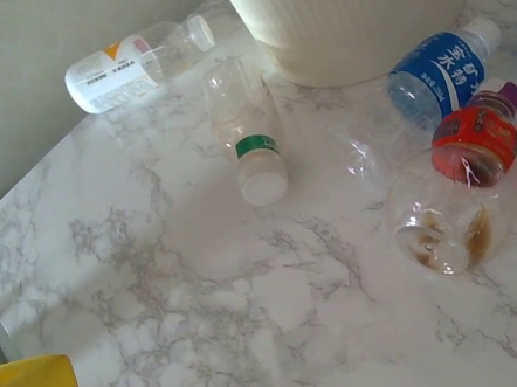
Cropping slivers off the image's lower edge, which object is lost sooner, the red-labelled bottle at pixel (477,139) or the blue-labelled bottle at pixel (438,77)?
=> the red-labelled bottle
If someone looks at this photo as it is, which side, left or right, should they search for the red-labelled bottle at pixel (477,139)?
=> right
